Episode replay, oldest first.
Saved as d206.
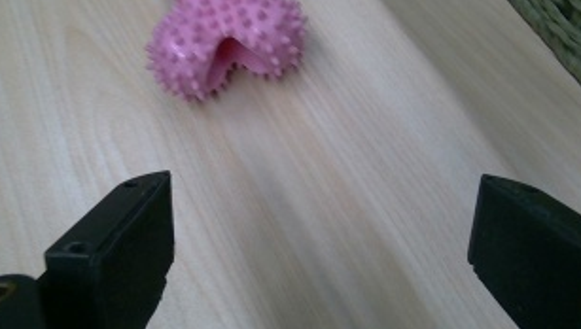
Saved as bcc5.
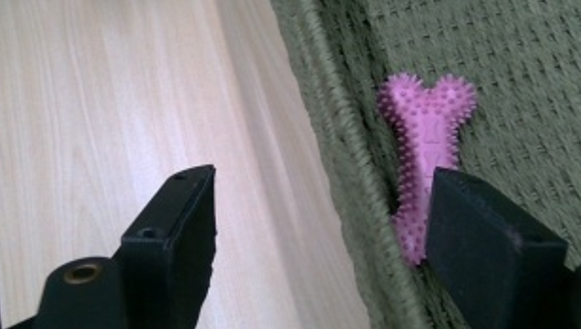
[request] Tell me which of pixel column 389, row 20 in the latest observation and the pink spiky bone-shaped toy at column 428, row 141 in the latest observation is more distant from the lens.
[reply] Pixel column 389, row 20 in the latest observation
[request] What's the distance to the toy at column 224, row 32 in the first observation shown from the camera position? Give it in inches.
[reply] About 5.6 inches
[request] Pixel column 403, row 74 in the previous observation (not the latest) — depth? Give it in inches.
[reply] About 6.3 inches
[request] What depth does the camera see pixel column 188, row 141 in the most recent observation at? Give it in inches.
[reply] About 11.3 inches
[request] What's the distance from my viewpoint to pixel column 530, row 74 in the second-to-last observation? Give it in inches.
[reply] About 6.1 inches
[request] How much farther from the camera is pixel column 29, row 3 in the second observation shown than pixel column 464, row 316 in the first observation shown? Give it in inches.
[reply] 8.0 inches
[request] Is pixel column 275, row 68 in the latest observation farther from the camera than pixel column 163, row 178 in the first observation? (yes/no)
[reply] Yes
